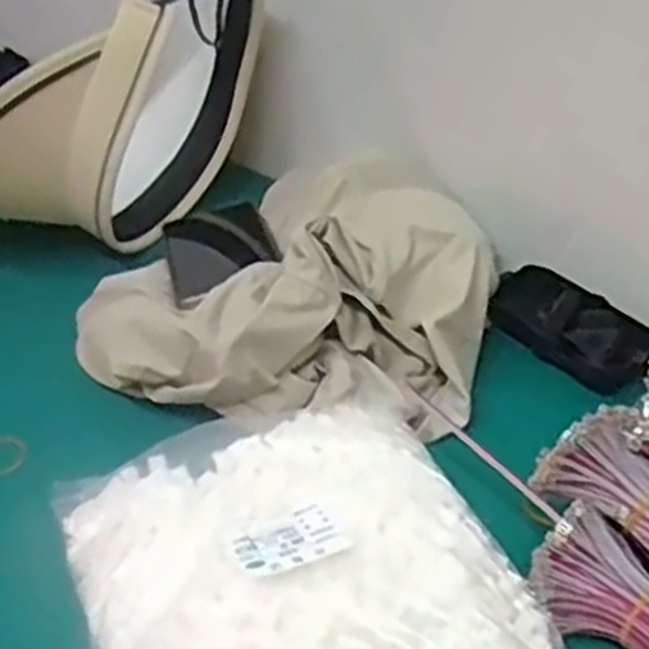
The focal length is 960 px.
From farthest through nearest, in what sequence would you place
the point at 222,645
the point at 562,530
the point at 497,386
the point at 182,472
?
1. the point at 497,386
2. the point at 182,472
3. the point at 562,530
4. the point at 222,645

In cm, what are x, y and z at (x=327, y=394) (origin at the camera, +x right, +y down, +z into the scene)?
(0.2, 4.0, 55.5)

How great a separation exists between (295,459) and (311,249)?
0.13 meters

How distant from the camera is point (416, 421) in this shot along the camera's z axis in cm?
55.4

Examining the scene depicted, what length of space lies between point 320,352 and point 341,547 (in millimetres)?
164

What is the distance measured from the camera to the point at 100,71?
62.0 cm

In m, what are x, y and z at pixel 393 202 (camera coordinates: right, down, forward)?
(0.042, -0.076, 0.603)

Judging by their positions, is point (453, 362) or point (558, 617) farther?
point (453, 362)

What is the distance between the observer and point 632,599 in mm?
430

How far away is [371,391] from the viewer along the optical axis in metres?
0.55

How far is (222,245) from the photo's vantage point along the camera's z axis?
2.590 feet

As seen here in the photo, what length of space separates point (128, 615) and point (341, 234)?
0.815ft

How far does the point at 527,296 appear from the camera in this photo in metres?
0.63

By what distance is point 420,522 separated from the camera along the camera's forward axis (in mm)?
450

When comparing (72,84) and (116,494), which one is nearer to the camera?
(116,494)

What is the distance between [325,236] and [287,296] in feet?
0.15

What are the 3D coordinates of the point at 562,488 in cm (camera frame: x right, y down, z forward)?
(11.0, 7.6, 45.2)

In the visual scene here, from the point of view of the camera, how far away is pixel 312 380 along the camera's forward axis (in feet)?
1.82

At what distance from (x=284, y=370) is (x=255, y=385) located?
0.02m

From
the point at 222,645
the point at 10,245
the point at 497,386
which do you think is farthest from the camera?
the point at 10,245

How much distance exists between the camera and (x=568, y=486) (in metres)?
0.45

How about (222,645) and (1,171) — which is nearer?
(222,645)

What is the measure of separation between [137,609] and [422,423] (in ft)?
0.66
